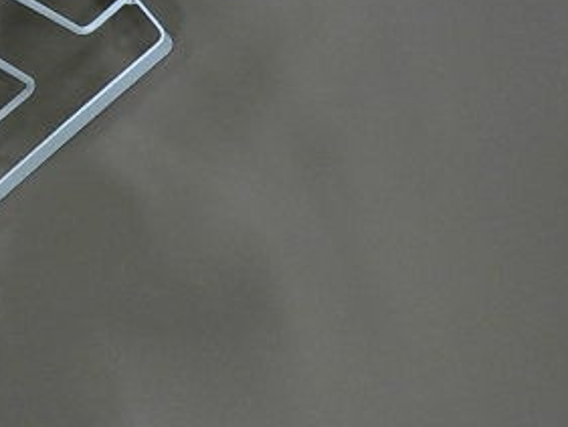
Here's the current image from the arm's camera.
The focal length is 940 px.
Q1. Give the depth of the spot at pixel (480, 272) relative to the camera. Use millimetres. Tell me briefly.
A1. Maybe 386 mm.

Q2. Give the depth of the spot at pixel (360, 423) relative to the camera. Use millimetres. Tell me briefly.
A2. Maybe 386 mm.

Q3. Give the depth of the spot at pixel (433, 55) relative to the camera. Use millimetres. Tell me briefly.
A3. Maybe 399 mm.

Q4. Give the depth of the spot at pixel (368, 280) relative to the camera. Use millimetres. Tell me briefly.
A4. Maybe 391 mm.

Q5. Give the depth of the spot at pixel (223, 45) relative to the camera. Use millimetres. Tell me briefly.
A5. Maybe 410 mm.

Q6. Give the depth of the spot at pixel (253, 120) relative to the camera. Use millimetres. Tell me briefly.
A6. Maybe 405 mm.

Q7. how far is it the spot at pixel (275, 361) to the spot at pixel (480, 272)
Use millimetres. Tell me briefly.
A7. Roughly 92 mm.

